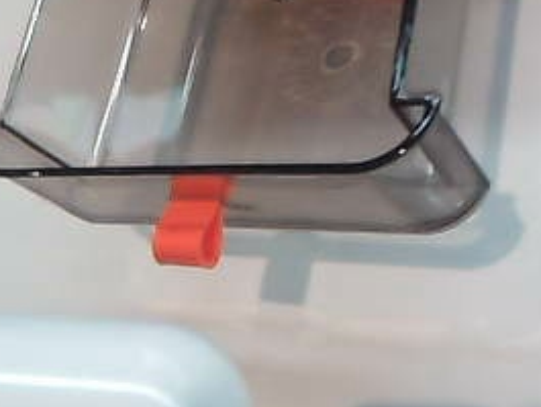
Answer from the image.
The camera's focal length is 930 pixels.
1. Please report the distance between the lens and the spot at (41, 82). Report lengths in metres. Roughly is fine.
about 0.26 m
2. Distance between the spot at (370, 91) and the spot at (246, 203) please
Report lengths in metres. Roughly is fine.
about 0.10 m
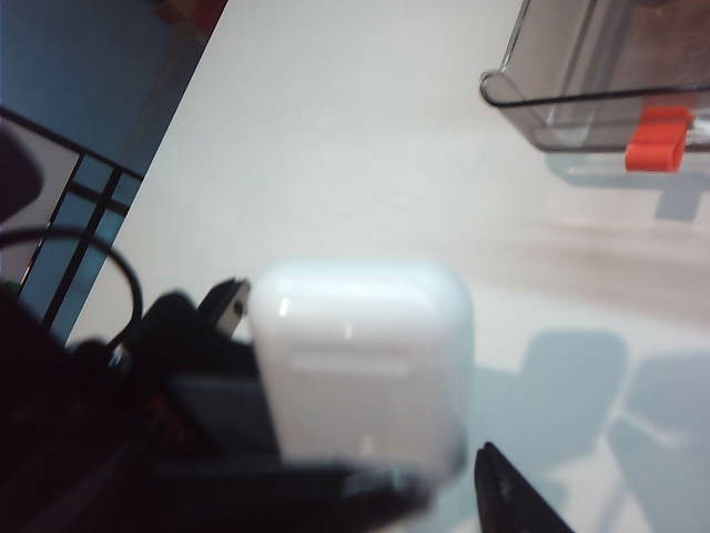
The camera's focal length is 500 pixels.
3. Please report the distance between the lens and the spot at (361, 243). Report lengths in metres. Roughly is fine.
about 0.36 m
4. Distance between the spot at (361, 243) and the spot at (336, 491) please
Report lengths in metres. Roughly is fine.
about 0.27 m
